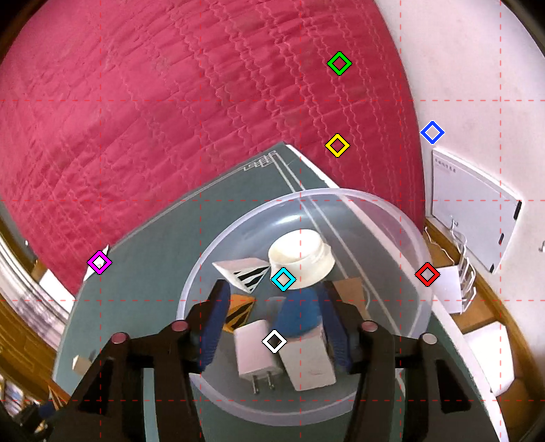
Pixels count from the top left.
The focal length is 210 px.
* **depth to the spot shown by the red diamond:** 11.1 centimeters
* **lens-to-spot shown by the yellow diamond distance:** 57.9 centimeters
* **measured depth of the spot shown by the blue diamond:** 55.0 centimeters
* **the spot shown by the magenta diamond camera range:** 51.6 centimeters
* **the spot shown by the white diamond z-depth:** 13.9 centimeters
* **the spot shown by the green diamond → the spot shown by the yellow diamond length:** 25.0 centimeters
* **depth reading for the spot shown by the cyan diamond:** 18.4 centimeters
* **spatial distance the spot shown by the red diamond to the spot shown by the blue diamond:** 72.4 centimeters
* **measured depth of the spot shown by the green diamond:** 45.7 centimeters
